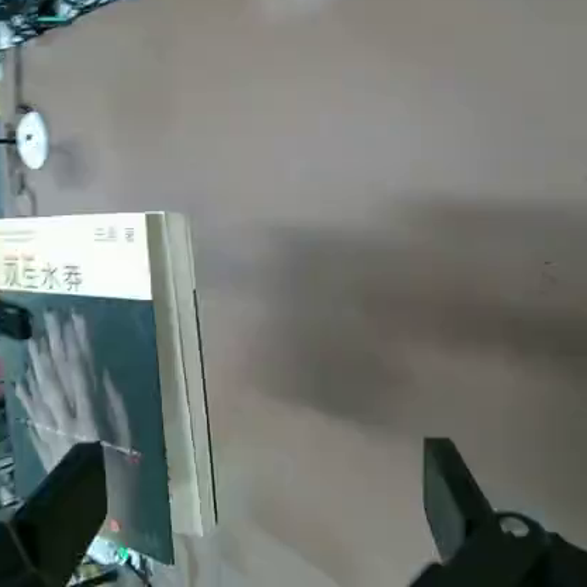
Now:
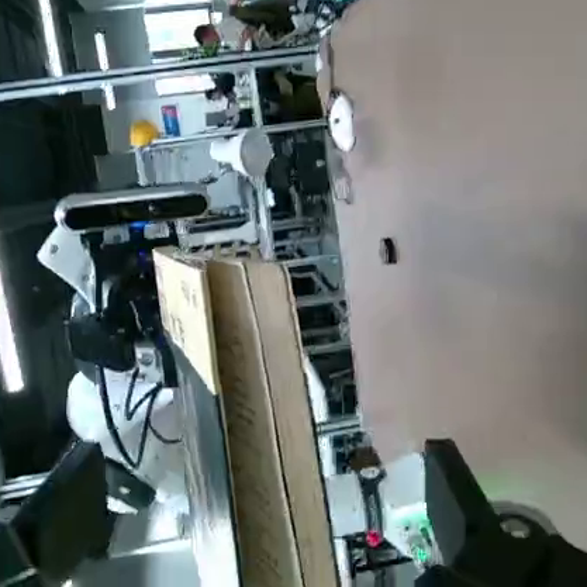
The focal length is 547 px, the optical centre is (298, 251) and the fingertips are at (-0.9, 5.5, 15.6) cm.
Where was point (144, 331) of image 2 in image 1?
out of view
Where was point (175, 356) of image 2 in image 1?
[33, 308]
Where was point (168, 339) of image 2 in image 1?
[12, 298]
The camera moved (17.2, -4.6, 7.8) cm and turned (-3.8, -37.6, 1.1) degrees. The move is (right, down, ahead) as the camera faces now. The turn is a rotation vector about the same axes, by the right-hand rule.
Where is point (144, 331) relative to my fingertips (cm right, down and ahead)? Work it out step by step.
Same point in image 1: out of view, so can't triangulate
Depth by eye ≈ 40.3 cm
Right of the camera = (x - centre x) × depth / focal length = (144 - 298) × 40.3 / 547 = -11.3 cm
Down from the camera = (y - centre y) × depth / focal length = (331 - 251) × 40.3 / 547 = 5.9 cm
From the fingertips = (right, down, depth) - fingertips = (-11.3, 5.9, 40.3) - (-0.9, 5.5, 15.6) = (-10.4, 0.4, 24.7) cm
Is that point where the fingertips would close? no
